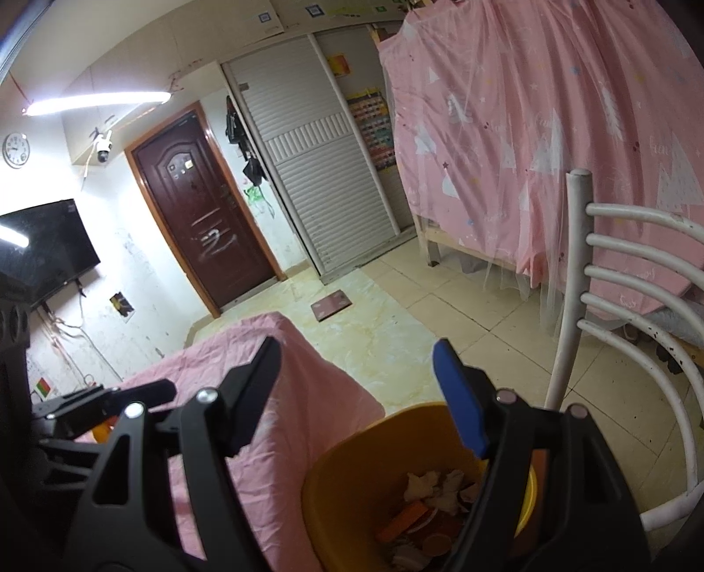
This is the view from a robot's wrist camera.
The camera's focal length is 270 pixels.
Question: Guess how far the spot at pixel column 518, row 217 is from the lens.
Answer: roughly 3.1 feet

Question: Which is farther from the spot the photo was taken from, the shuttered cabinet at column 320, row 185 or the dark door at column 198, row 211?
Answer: the dark door

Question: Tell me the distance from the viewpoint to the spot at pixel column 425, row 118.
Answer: roughly 3.9 feet

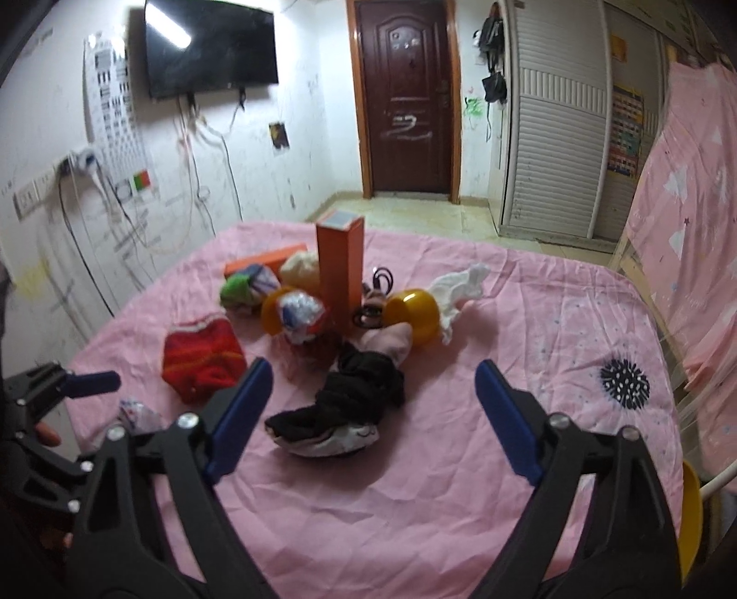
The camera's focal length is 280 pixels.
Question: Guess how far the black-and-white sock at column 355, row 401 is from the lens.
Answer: roughly 0.4 feet

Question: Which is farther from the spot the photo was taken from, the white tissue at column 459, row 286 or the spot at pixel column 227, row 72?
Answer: the spot at pixel column 227, row 72

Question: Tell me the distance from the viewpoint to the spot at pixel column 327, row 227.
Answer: roughly 0.6 feet

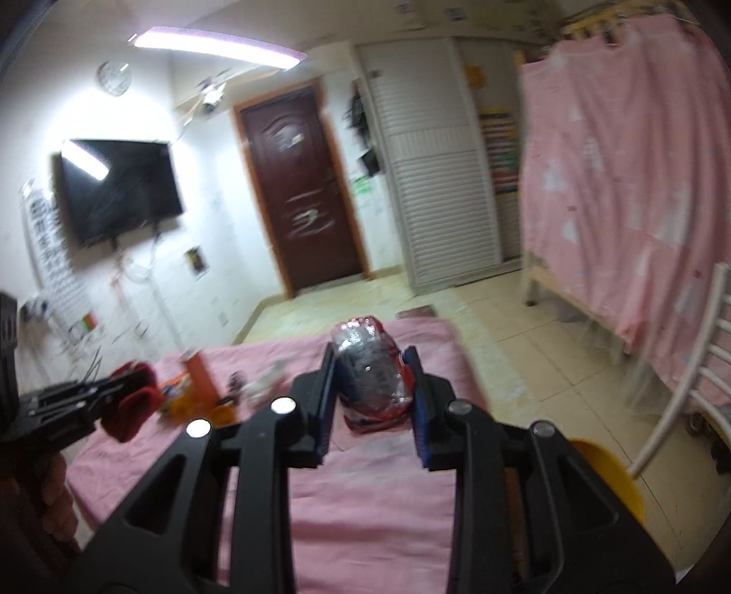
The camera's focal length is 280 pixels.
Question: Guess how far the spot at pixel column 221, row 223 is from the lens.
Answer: roughly 7.5 feet

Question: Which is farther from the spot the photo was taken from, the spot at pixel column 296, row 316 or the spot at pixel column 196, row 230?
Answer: the spot at pixel column 296, row 316

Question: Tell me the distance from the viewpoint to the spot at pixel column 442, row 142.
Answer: roughly 5.9 feet

